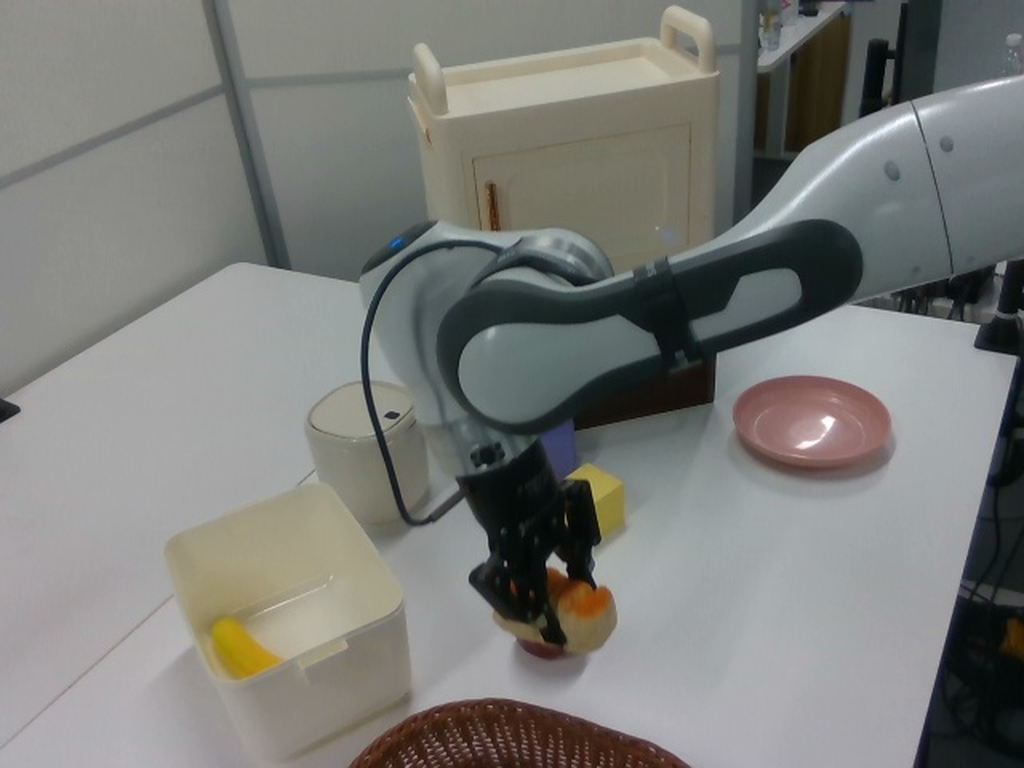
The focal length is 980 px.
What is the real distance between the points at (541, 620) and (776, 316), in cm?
35.0
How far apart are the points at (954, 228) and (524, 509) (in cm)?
36.1
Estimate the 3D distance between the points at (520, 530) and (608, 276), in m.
0.219
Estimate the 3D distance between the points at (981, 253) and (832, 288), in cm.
9.5
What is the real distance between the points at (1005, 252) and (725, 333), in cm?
17.3
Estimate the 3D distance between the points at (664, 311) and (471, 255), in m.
0.169
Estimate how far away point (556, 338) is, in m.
0.579
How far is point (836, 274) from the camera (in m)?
0.558
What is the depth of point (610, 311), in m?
0.573
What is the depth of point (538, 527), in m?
0.788
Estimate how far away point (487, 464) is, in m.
0.726
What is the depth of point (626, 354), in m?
0.582
